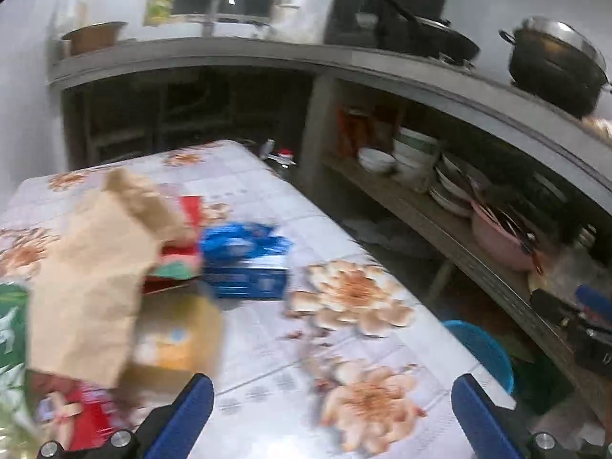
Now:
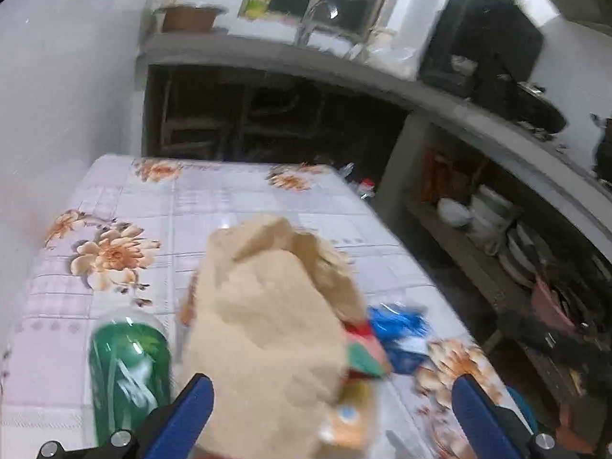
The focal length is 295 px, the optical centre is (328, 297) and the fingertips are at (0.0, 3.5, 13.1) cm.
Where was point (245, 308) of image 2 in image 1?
[72, 245]
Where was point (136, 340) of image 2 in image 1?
[6, 296]
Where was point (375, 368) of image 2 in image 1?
[184, 273]
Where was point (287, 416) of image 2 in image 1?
[86, 327]
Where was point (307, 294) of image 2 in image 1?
[118, 220]
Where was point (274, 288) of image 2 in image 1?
[93, 222]
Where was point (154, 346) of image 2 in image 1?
[20, 298]
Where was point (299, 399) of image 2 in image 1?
[97, 311]
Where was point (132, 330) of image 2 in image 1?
[5, 289]
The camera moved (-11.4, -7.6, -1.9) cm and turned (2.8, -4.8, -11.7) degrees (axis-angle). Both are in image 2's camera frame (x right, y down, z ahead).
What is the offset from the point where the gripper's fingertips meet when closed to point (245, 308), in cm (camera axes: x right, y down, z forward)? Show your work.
Same point in image 1: (72, 245)
Lens distortion: too large to triangulate
Estimated depth ≈ 19.7 cm
Right of the camera ≈ -5.7 cm
Down from the camera ≈ 0.7 cm
From the fingertips = (right, down, depth) - fingertips = (-5.7, 0.7, 19.7) - (0.0, 3.5, 13.1) = (-5.7, -2.8, 6.6) cm
If I closed now, would that point be between the fingertips? no
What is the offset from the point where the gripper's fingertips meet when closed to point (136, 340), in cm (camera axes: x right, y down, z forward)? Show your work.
Same point in image 1: (6, 296)
Lens distortion: too large to triangulate
Estimated depth ≈ 17.0 cm
Right of the camera ≈ -13.2 cm
Down from the camera ≈ 3.0 cm
From the fingertips = (right, down, depth) - fingertips = (-13.2, 3.0, 17.0) - (0.0, 3.5, 13.1) = (-13.2, -0.5, 3.9) cm
If I closed now, would that point be between the fingertips? no
